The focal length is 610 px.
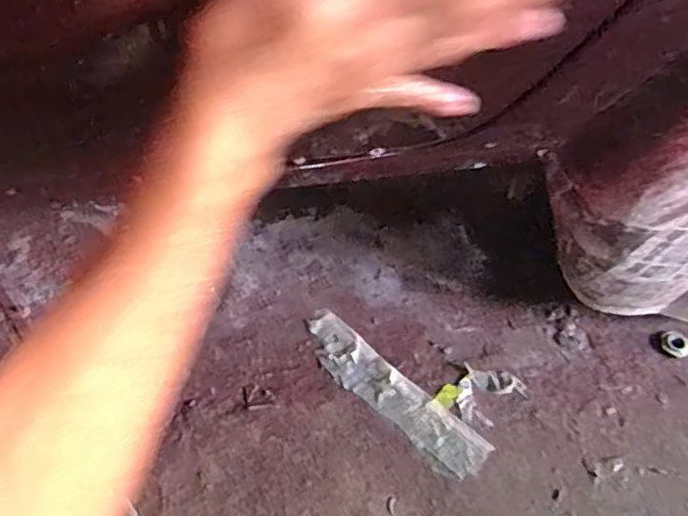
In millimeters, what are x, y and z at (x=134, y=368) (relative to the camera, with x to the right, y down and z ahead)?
(-91, 48, 260)

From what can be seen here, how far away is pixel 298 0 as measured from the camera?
10.72 inches

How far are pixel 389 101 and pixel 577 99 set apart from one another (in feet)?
0.502

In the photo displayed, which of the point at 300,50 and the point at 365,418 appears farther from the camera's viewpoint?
the point at 365,418

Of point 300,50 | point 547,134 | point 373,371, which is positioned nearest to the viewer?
point 300,50

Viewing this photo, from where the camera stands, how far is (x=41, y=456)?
243 millimetres

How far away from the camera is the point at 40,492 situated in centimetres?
23.8

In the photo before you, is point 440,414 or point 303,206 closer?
point 440,414

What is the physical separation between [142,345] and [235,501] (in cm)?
43.2

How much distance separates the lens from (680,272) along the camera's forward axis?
620 mm

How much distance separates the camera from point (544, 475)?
645 mm

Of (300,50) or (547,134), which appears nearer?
(300,50)

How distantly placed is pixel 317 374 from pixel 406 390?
105 mm

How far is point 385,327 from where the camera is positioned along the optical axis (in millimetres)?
759

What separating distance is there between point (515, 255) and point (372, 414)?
27.5cm

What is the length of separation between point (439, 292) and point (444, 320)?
3.9 cm

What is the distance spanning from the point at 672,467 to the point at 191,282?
0.576 metres

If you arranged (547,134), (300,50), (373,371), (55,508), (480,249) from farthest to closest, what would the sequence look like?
(480,249) > (373,371) > (547,134) > (300,50) > (55,508)

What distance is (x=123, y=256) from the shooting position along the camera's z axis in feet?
0.876

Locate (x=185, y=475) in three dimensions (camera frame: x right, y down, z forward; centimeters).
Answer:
(-17.1, 23.4, 64.9)

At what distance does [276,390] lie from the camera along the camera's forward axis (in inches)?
27.93

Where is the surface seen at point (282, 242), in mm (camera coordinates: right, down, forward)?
(-84, -21, 824)

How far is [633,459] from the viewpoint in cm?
64.9
